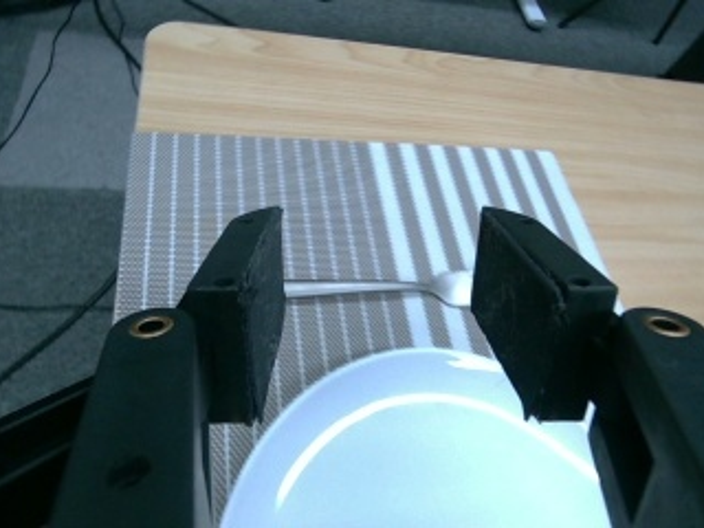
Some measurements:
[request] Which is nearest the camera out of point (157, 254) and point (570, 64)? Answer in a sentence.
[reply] That's point (157, 254).
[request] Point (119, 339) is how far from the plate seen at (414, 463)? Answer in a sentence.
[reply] That's roughly 0.192 m.
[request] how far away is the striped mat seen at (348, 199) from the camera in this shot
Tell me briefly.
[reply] Maybe 0.305 m.
